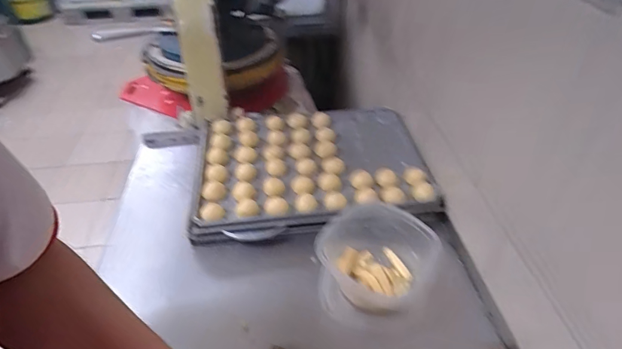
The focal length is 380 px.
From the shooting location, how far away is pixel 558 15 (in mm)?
556

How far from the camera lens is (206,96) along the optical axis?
0.957 meters

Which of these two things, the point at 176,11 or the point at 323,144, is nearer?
the point at 323,144

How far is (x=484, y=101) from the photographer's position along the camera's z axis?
2.920 feet

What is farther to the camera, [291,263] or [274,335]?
[291,263]

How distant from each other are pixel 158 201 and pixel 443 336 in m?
0.577

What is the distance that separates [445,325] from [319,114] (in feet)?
1.779

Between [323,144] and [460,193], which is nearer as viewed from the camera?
[460,193]

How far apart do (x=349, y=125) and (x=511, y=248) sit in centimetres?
49.1

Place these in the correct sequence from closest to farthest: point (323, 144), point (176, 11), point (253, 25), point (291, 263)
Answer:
point (291, 263) < point (323, 144) < point (176, 11) < point (253, 25)

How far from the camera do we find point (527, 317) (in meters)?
0.506

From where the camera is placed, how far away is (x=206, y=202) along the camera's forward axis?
2.280 ft

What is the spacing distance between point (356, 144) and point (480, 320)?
44.2 centimetres

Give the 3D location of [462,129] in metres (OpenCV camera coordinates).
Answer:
(0.437, -0.131, 1.103)

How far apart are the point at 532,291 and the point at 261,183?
46.9 cm

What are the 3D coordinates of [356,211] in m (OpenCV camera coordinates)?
(0.078, 0.063, 0.652)

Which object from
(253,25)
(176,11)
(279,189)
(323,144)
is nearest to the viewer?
(279,189)

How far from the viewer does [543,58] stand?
0.693m

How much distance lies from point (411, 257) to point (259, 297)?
251 millimetres

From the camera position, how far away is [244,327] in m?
0.549

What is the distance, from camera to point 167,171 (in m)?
0.854

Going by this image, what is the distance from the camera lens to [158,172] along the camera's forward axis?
0.853 metres

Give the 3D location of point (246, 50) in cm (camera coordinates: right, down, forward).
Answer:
(-21.7, -41.9, 128.7)
